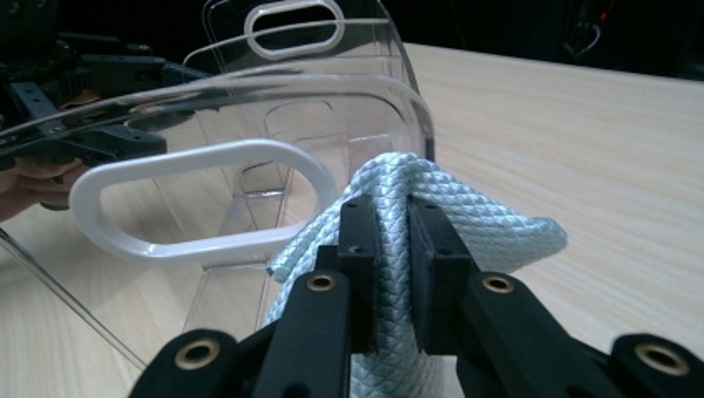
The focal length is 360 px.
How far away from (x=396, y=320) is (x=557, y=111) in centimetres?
34.9

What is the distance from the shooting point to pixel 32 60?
0.656ft

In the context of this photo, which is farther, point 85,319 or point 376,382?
point 85,319

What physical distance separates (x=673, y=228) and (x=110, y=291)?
1.221 feet

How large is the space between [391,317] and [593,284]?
171 mm

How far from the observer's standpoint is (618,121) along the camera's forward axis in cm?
32.0

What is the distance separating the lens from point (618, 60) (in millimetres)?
1602

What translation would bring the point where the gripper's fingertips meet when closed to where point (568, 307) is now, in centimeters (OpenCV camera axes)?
(10.6, 5.1, 7.7)

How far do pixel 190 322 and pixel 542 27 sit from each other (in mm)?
1609

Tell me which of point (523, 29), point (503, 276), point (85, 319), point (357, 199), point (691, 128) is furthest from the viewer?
point (523, 29)

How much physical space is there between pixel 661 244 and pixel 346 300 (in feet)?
0.78

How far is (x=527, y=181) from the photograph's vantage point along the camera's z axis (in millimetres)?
275

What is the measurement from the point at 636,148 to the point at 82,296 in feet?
1.43

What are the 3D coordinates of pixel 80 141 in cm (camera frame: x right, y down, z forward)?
(-13.1, -2.8, 17.3)

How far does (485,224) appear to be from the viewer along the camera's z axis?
0.338ft

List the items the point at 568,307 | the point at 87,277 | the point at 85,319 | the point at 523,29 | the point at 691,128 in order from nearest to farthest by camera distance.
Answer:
the point at 568,307
the point at 85,319
the point at 87,277
the point at 691,128
the point at 523,29

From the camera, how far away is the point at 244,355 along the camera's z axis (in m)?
0.06

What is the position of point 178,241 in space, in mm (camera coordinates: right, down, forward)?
(-136, 34, 284)

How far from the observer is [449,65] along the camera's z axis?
49.5 centimetres

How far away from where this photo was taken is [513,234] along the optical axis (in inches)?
3.92

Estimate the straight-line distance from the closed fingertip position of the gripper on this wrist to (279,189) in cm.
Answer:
22.1

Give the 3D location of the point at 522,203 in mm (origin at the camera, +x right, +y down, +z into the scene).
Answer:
(122, 3, 258)

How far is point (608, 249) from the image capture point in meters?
0.21

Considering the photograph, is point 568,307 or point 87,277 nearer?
point 568,307

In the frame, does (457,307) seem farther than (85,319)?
No

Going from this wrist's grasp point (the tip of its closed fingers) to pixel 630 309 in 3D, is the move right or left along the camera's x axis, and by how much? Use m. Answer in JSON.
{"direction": "right", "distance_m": 0.134}

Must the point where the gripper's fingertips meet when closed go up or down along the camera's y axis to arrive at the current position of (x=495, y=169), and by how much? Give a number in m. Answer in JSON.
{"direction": "up", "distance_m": 0.030}
